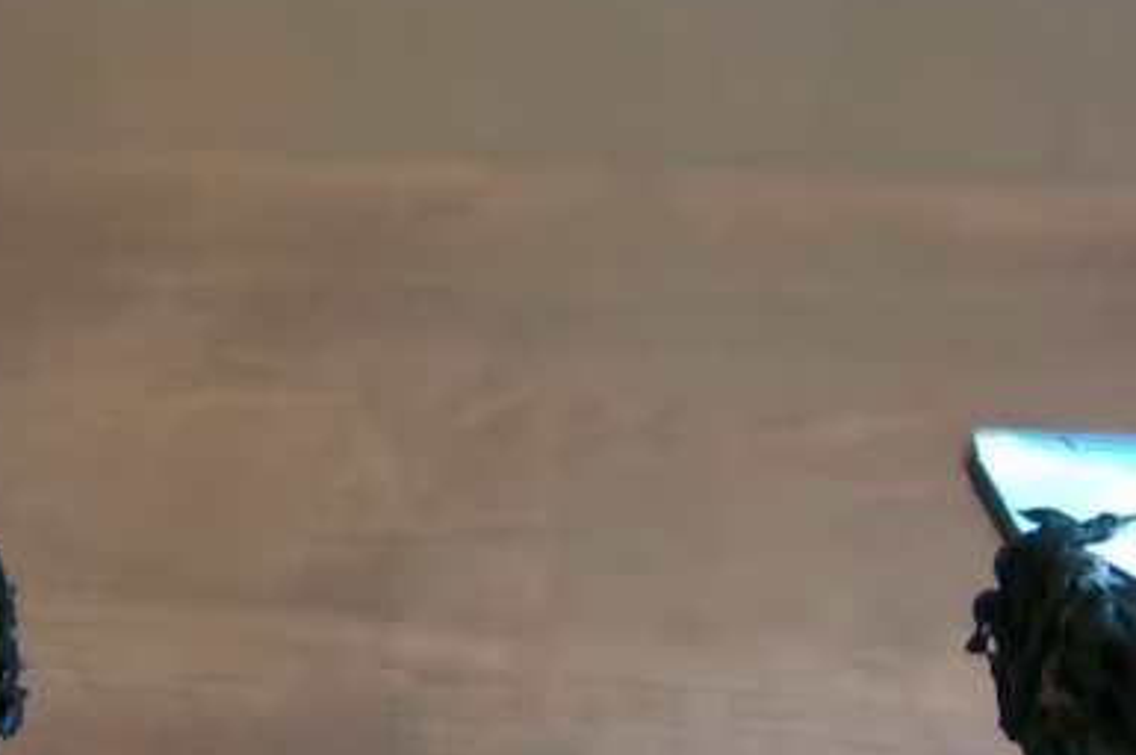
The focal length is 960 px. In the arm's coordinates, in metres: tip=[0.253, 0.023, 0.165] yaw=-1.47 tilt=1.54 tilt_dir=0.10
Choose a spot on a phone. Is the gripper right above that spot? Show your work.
Phone: at (1081, 476)
Spot straight below the gripper: below the picture
Offset right in the picture ≈ 0.227 m
Offset up in the picture ≈ 0.203 m
Picture right, in the arm's axes = (cos(yaw), sin(yaw)) = (cos(-1.47), sin(-1.47)) = (0.101, -0.995)
Picture up, in the arm's axes = (-sin(yaw), cos(yaw)) = (0.995, 0.101)
Move = offset right × picture right + offset up × picture up = 0.227 × (0.101, -0.995) + 0.203 × (0.995, 0.101) = (0.225, -0.205) m
Goal = tip + move = (0.253, 0.023) + (0.225, -0.205) = (0.478, -0.182) m
Distance to move = √(0.225² + (-0.205)²) = 0.304 m
Lined up (within 0.02 m)? 0.304 ≥ 0.02, so no
